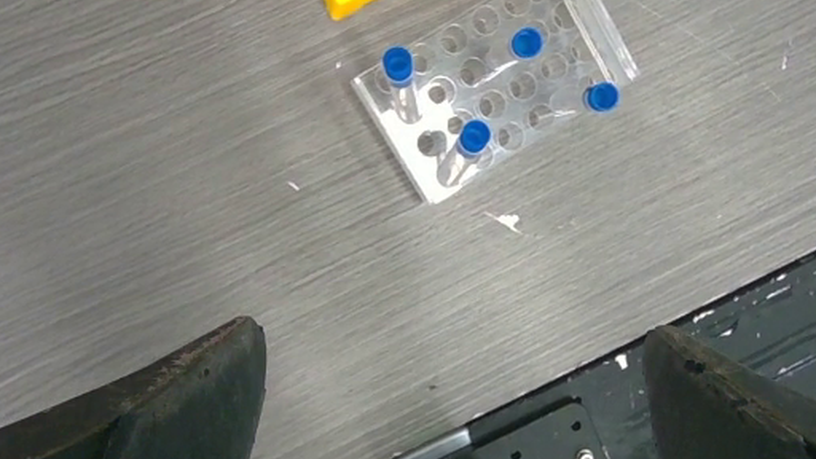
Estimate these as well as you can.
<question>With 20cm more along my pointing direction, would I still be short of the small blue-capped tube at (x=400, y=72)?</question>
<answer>nope</answer>
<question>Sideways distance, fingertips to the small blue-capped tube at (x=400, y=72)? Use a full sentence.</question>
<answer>The sideways correction needed to align the end effector with the small blue-capped tube at (x=400, y=72) is 2.5cm to the left.</answer>
